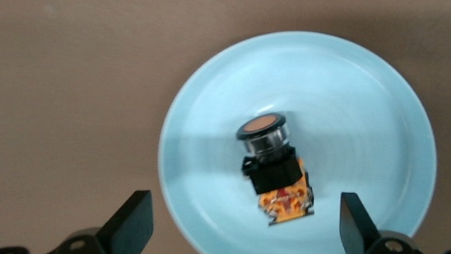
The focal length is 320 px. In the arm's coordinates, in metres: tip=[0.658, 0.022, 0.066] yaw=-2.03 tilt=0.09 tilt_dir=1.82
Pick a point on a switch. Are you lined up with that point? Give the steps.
Switch: pixel (273, 166)
Going straight down, the gripper lands at: (253, 179)
Gap right in the image ≈ 0.013 m
Gap up in the image ≈ 0.008 m
Image right, in the arm's axes = (cos(yaw), sin(yaw)) = (cos(-2.03), sin(-2.03)) = (-0.443, -0.896)
Image up, in the arm's axes = (-sin(yaw), cos(yaw)) = (0.896, -0.443)
Move = gap right × image right + gap up × image up = 0.013 × (-0.443, -0.896) + 0.008 × (0.896, -0.443) = (0.001, -0.015) m
Goal = tip + move = (0.658, 0.022) + (0.001, -0.015) = (0.659, 0.007) m
Length of the move = √(0.001² + (-0.015)²) = 0.015 m
Lined up (within 0.02 m)? 0.015 < 0.02, so yes
